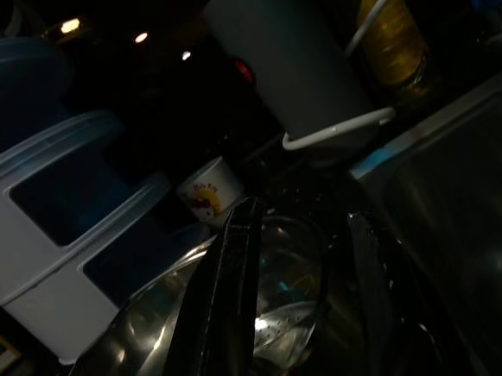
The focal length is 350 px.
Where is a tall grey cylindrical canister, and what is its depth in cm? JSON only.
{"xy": [290, 53], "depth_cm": 40.5}
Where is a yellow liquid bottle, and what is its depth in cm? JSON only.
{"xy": [390, 34], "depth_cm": 47.0}
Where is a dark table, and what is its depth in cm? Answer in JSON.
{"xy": [345, 183], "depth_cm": 43.0}
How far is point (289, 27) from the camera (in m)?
0.399
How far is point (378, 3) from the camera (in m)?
0.419
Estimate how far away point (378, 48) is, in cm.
47.9
